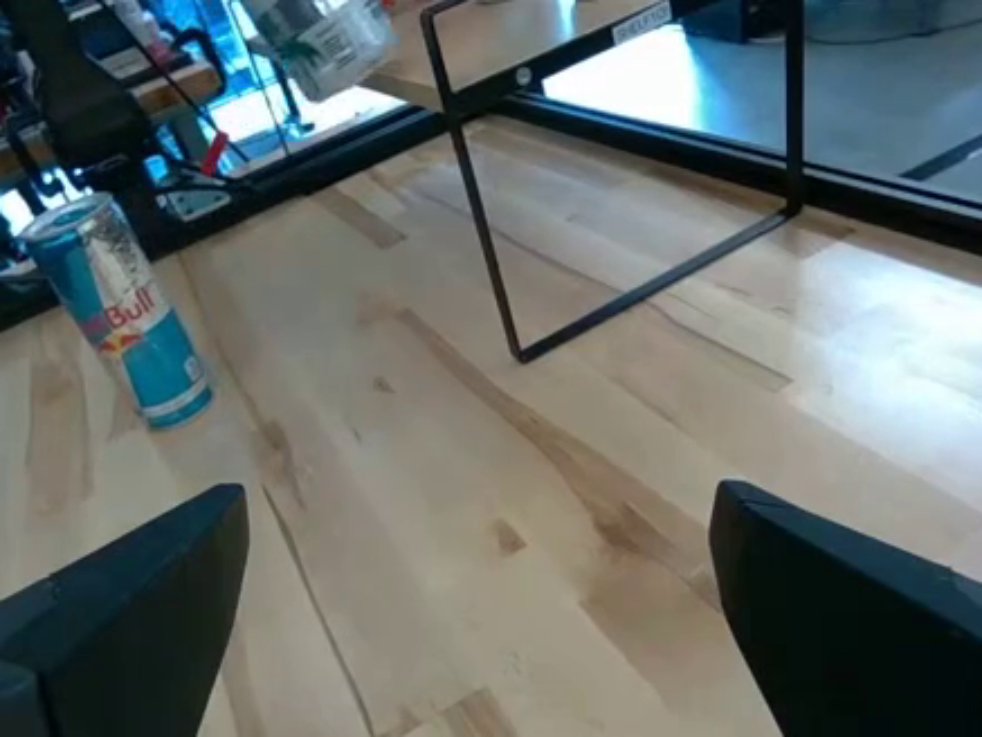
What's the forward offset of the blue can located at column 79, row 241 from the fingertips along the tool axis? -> The blue can located at column 79, row 241: 302 mm.
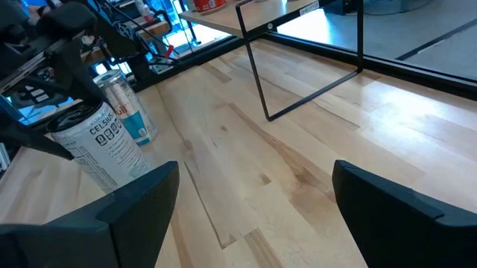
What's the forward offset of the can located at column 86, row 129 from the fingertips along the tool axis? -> The can located at column 86, row 129: 117 mm.
